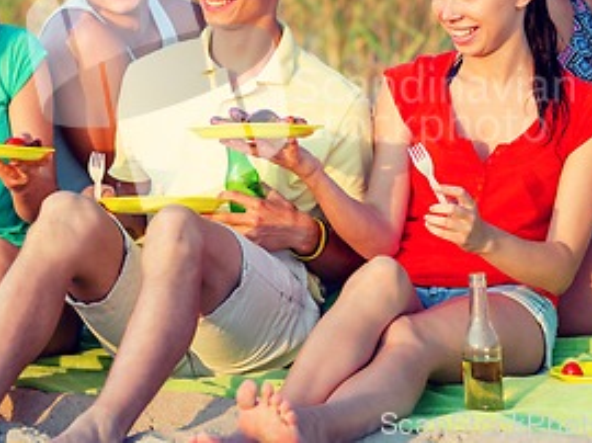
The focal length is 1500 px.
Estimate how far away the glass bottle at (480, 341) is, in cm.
347.1
